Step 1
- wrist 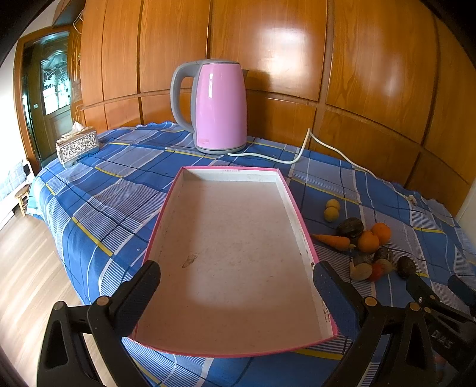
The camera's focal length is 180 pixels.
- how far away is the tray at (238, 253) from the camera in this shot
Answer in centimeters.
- Around 22.2 cm
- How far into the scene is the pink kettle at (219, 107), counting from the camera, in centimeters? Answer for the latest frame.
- Around 37.9 cm
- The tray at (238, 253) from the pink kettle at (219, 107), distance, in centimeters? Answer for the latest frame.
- Around 33.2 cm
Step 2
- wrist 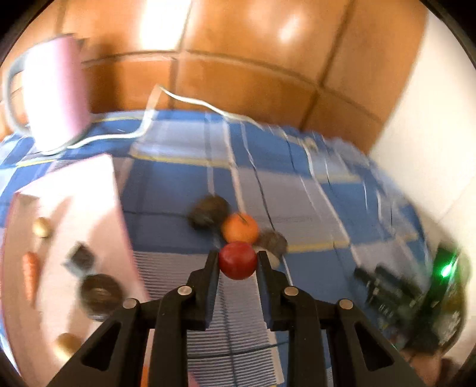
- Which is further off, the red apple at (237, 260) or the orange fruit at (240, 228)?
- The orange fruit
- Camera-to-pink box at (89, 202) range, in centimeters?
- Around 17.9 cm
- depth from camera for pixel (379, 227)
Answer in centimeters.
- Around 31.1 cm
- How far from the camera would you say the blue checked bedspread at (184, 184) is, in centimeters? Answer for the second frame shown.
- Around 24.8 cm
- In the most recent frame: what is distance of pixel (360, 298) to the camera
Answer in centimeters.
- Around 18.5 cm
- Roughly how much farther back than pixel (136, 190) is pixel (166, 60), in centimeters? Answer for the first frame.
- Around 19.1 cm
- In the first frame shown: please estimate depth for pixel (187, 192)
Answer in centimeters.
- Around 31.5 cm
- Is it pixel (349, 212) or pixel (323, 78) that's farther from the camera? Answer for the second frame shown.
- Pixel (323, 78)
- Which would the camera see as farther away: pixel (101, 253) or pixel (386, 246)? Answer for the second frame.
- Pixel (386, 246)
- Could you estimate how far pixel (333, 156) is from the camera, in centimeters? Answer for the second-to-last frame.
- Around 49.9 cm
